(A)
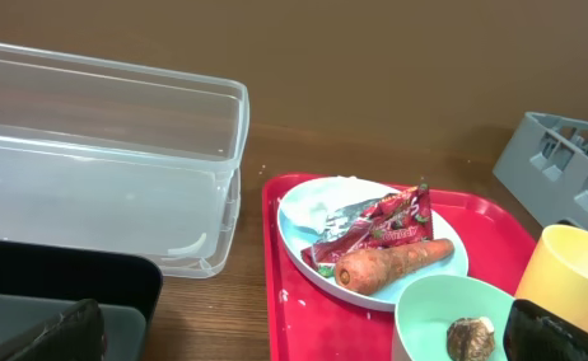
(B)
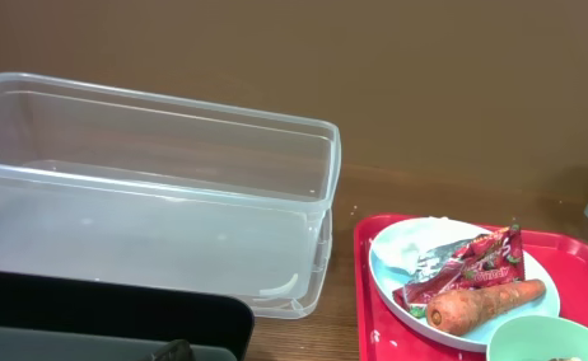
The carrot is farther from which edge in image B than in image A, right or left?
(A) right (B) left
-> B
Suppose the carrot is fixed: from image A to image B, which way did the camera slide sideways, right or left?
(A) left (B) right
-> A
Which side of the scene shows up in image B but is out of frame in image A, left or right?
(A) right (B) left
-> B
